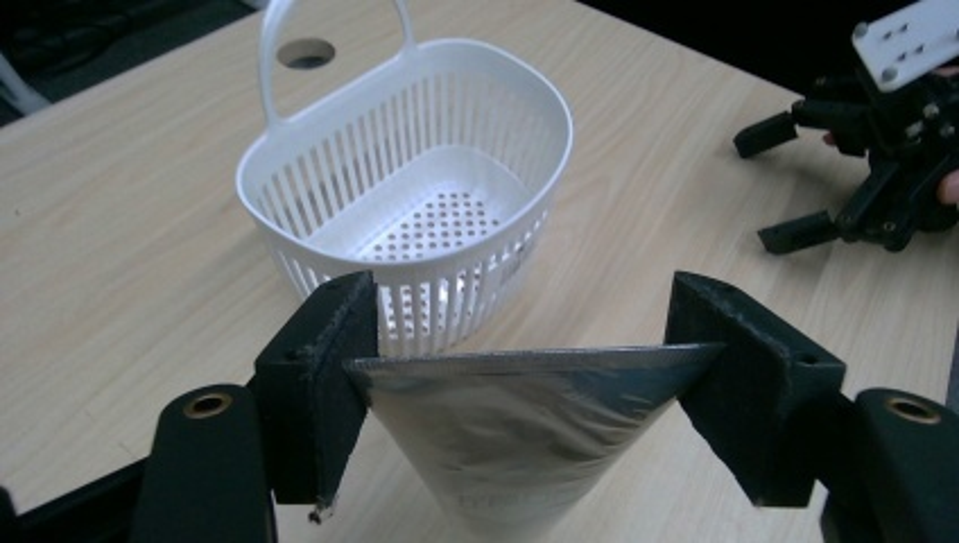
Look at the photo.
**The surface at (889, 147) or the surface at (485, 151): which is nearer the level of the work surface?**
The surface at (485, 151).

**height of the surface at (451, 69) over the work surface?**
8.7 cm.

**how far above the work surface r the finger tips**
15.5 cm.

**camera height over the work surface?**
25.2 cm.

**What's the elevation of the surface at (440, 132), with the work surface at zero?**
4.4 cm.

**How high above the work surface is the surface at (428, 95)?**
7.3 cm.

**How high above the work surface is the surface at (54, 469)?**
0.0 cm.

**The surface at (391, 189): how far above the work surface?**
2.5 cm.

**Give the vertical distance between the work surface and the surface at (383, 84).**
9.4 cm.

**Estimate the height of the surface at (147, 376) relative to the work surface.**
0.0 cm.

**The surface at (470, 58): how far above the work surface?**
9.5 cm.

